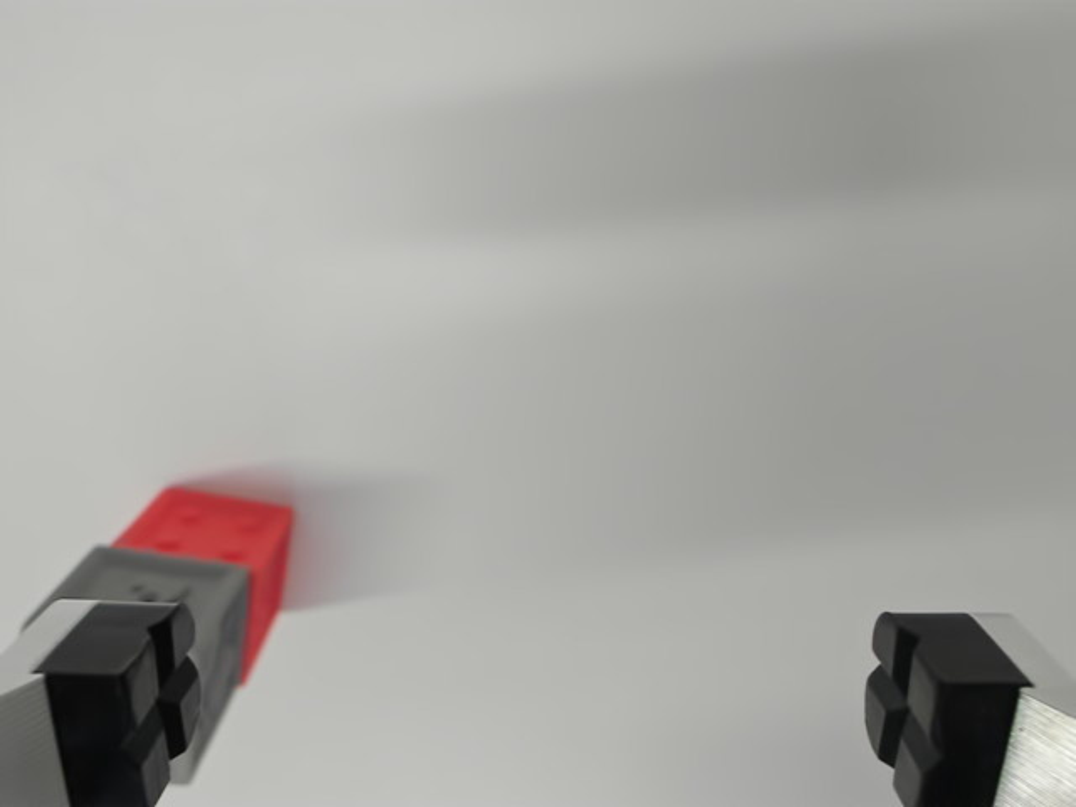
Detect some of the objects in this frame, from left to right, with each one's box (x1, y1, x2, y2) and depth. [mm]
1. gray block: [39, 546, 249, 783]; 298 mm
2. red block: [114, 488, 293, 683]; 341 mm

